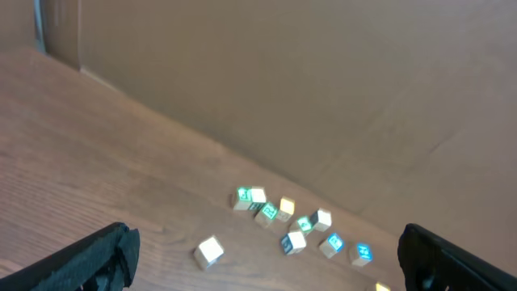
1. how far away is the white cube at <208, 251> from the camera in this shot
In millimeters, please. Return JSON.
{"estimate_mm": 398}
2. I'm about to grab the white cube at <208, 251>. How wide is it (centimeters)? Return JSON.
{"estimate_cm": 4.3}
